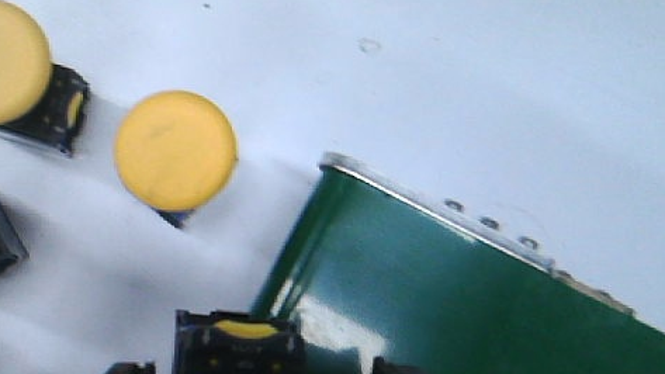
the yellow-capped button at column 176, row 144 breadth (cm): 3.8
